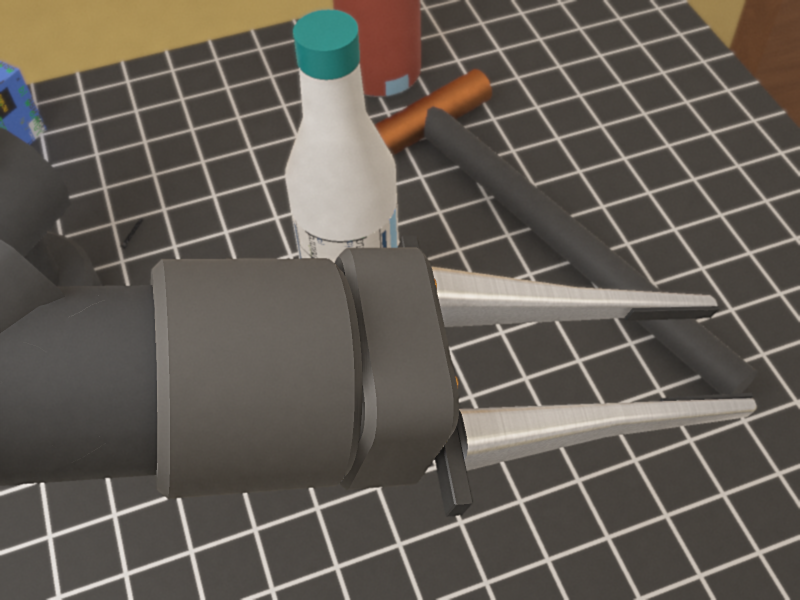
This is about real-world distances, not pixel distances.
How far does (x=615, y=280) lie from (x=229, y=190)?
286 millimetres

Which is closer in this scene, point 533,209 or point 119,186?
point 533,209

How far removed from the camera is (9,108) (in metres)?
0.68

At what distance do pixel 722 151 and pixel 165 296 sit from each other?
54.8 cm

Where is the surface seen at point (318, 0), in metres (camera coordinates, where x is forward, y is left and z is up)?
(1.898, 0.167, 0.612)

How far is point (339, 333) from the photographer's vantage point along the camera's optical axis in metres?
0.26

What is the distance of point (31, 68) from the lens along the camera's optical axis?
1.79 meters

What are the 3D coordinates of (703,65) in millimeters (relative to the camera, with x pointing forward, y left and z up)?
(752, -246, 190)

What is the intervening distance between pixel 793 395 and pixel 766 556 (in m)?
0.11

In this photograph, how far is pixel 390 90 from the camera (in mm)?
729

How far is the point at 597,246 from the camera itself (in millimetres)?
612

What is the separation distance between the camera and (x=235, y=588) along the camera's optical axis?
50.9cm

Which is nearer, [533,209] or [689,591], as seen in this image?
[689,591]

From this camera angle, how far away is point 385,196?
1.618 ft

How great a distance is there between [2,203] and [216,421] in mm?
327

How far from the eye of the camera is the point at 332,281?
27.0cm

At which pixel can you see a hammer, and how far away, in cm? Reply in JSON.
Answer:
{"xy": [553, 221], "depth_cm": 62.7}

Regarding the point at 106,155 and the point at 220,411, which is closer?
the point at 220,411
